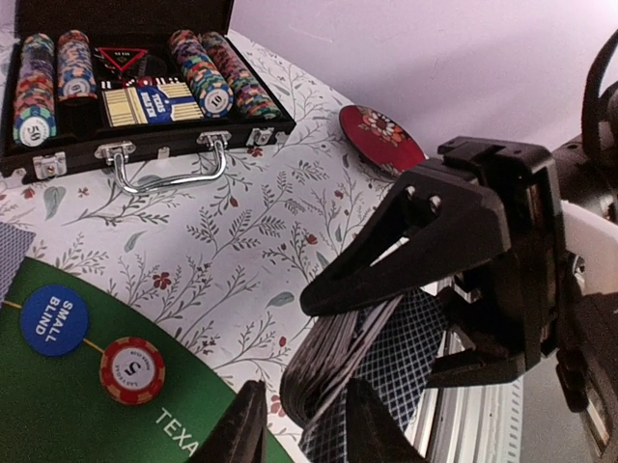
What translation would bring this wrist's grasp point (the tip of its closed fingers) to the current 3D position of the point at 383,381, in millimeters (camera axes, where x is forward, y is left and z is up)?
(10, -27, -2)

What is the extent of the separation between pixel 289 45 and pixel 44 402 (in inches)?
25.17

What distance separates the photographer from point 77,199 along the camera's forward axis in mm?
219

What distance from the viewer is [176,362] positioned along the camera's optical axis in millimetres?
190

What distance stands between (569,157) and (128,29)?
45.2 cm

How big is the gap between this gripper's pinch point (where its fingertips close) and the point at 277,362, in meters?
0.141

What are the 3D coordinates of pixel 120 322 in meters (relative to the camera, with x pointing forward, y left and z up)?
(0.186, 0.122, -0.063)

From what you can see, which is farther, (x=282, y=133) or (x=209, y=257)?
(x=282, y=133)

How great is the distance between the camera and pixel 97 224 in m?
0.218

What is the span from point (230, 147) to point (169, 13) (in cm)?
22.7

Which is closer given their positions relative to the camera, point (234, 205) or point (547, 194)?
point (547, 194)

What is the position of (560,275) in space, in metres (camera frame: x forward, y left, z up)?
(0.101, -0.099, -0.019)

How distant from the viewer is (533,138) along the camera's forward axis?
0.509 metres

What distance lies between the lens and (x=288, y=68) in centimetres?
50.7

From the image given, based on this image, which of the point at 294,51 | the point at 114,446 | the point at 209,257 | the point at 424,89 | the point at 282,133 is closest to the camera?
the point at 114,446

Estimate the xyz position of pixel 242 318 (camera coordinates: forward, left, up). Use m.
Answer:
(0.232, 0.047, -0.068)

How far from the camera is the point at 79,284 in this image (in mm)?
185

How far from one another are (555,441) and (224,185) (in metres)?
0.534

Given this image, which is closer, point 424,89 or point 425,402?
point 425,402

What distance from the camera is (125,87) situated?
0.283 metres

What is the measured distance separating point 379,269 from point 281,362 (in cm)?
15.0

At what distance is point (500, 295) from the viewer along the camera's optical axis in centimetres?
11.9

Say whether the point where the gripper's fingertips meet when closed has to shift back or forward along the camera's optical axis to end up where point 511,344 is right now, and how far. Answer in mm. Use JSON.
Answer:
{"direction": "forward", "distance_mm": 22}

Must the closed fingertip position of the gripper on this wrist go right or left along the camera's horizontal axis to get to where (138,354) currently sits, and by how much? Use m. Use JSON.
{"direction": "left", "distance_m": 0.101}

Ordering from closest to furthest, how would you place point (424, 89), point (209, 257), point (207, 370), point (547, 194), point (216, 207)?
point (547, 194)
point (207, 370)
point (209, 257)
point (216, 207)
point (424, 89)

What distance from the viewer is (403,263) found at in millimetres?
105

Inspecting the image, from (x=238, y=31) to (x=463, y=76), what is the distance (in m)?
0.439
